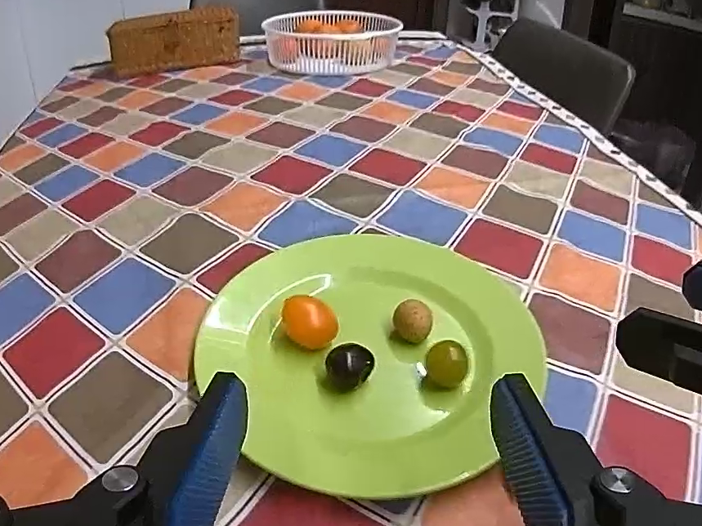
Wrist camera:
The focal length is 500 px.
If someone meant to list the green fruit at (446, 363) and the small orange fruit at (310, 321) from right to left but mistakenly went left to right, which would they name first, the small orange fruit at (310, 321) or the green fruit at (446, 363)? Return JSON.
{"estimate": "the small orange fruit"}
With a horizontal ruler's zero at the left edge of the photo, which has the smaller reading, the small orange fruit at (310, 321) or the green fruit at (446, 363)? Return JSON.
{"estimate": "the small orange fruit"}
